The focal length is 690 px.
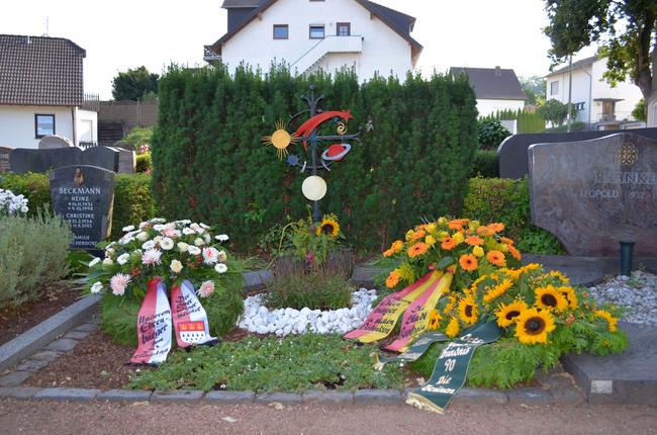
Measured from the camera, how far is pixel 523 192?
27.0 ft

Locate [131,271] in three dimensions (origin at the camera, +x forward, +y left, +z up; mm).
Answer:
(5578, 1592, -438)

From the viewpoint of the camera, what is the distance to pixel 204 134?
27.8 feet

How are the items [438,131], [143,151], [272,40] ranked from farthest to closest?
[272,40] → [143,151] → [438,131]

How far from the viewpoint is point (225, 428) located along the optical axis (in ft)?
12.5

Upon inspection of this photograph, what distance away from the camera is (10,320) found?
19.8 feet

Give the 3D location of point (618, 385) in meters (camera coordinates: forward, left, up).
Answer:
(4.03, -1.69, -0.98)

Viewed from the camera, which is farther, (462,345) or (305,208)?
(305,208)

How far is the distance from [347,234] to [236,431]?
16.1ft

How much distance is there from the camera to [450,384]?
4.18 m

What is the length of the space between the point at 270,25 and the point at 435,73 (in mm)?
27284

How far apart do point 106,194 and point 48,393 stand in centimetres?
470

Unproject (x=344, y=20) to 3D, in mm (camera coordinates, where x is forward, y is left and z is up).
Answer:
(34094, -775, 9729)

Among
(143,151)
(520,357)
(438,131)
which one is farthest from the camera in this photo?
(143,151)

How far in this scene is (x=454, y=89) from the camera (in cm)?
830

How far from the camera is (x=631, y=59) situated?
2602 centimetres

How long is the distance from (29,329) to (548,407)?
4163mm

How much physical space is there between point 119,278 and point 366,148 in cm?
385

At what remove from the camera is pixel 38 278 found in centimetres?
664

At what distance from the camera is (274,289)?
20.7 ft

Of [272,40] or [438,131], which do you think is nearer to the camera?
[438,131]

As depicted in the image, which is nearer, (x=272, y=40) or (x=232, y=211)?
(x=232, y=211)

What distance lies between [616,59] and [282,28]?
625 inches
